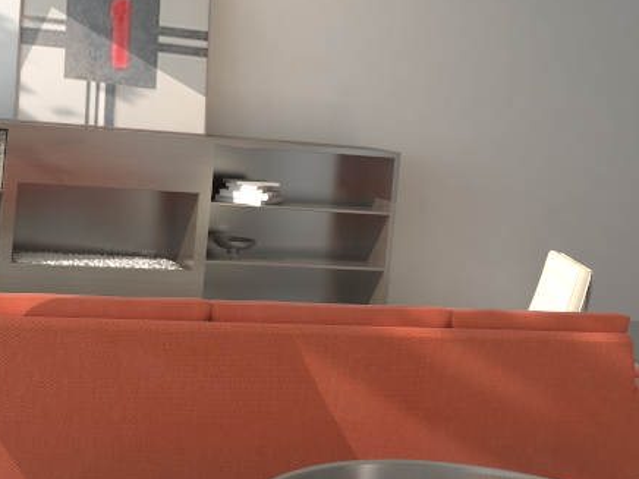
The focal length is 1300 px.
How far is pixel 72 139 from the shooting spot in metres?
7.61

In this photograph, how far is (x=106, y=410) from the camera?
3.63 m

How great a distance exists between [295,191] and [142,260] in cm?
131

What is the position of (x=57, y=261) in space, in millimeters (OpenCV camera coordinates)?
(-1549, 129, 7692)

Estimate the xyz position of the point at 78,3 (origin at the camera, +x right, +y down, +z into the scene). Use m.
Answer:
(-1.50, -1.46, 7.96)

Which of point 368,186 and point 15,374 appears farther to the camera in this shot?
point 368,186

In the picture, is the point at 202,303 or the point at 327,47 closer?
the point at 202,303

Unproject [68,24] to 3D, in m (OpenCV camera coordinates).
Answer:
(-1.55, -1.33, 7.92)

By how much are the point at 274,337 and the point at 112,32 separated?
186 inches

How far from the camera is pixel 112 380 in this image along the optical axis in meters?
3.61

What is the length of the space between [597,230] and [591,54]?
131cm

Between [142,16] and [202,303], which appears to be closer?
[202,303]

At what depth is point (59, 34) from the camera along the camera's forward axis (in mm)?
7905

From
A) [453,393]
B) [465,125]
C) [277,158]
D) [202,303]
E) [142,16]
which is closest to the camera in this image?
[202,303]

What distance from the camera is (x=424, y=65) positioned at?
9083 mm

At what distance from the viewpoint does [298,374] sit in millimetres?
3796

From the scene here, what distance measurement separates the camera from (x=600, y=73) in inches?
377

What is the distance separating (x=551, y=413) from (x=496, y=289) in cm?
540

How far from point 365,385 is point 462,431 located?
1.24 feet

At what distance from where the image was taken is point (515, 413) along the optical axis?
13.4 ft

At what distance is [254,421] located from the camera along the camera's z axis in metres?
3.80

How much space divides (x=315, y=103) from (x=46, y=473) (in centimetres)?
548

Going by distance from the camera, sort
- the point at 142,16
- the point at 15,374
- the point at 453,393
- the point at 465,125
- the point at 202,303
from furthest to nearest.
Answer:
1. the point at 465,125
2. the point at 142,16
3. the point at 453,393
4. the point at 202,303
5. the point at 15,374
